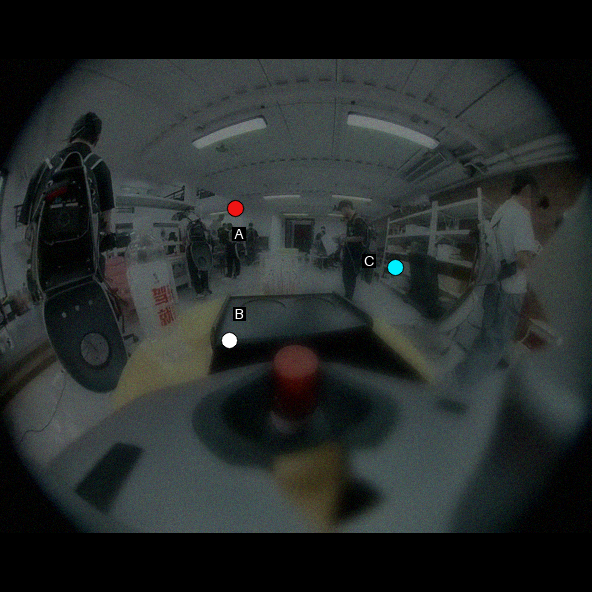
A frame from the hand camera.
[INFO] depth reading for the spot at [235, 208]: 175 inches.
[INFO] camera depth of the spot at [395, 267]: 128 inches.
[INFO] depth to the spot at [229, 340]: 6 inches.
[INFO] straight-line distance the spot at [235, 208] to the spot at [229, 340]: 230 inches.
